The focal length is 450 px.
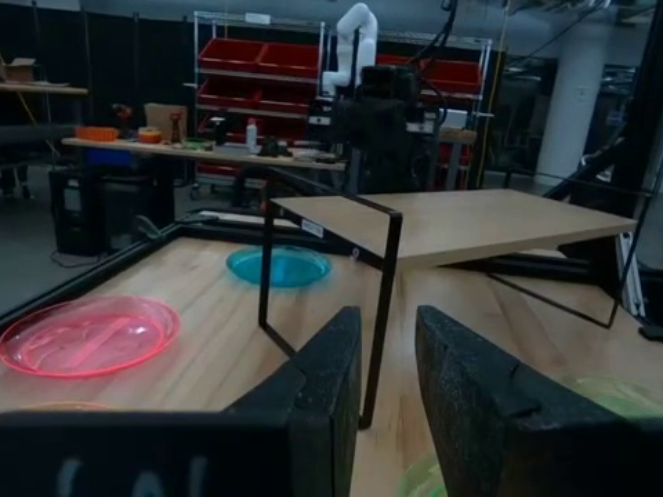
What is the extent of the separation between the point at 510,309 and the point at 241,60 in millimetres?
4201

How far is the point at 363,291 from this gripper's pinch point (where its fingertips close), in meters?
0.533

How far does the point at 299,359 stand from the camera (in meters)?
0.076

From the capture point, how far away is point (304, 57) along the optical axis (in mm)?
4160

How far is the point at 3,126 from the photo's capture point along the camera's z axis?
360.3 cm

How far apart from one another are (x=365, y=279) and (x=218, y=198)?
3801 millimetres

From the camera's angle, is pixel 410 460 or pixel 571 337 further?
pixel 571 337

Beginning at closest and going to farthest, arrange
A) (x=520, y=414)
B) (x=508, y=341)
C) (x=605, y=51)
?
(x=520, y=414) → (x=508, y=341) → (x=605, y=51)

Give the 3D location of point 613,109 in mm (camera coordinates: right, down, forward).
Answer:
(2655, -1305, 4053)

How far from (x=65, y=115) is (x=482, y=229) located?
13.962ft

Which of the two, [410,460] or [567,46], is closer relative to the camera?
[410,460]

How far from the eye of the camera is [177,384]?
15.91 inches

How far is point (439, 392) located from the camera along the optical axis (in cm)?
8.4

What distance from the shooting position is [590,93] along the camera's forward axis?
4.012 meters

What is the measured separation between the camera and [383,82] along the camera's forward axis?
59.0 cm

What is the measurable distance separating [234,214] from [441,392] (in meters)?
0.915

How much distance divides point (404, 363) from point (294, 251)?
0.341 meters

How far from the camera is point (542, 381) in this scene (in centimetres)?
6.6

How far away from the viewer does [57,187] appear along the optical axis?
3.057 m

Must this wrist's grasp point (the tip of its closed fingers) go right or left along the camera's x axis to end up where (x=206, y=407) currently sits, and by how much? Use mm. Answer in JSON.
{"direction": "left", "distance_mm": 120}

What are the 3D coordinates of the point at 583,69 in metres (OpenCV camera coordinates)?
(2.320, -1.646, 3.987)

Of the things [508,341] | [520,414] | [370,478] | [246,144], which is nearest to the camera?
[520,414]

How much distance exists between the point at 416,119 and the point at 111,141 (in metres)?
3.149

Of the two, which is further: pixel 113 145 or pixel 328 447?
pixel 113 145

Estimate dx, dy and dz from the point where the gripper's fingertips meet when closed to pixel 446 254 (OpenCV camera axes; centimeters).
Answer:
(7.8, -1.5, 24.9)

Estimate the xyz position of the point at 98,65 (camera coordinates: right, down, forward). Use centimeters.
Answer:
(-212.1, -167.1, 418.1)

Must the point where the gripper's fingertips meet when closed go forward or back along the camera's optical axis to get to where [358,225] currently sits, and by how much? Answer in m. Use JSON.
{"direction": "forward", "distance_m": 0.282}
